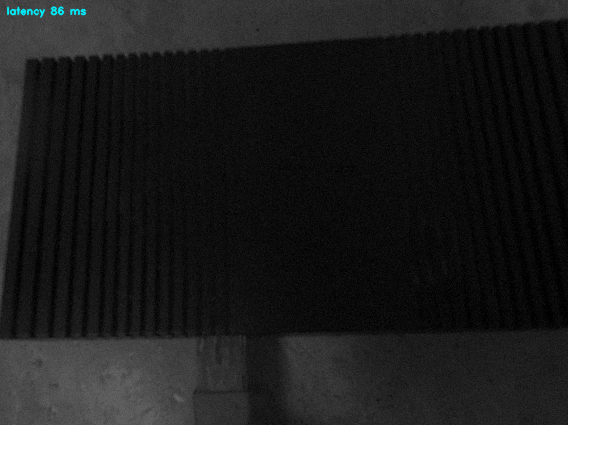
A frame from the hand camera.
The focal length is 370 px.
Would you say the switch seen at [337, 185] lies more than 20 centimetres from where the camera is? no
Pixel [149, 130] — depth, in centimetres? 9.5 centimetres
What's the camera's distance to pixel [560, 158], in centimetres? 9.5 centimetres
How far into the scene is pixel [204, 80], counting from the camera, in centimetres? 10.0 centimetres
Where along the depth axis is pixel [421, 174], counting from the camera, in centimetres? 9.4 centimetres
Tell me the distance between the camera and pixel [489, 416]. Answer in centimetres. 10.3 centimetres
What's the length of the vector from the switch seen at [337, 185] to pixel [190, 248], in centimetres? 3.8 centimetres
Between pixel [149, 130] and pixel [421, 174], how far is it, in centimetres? 6.7 centimetres
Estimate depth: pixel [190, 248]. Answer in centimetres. 8.7 centimetres
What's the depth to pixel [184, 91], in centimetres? 10.0 centimetres
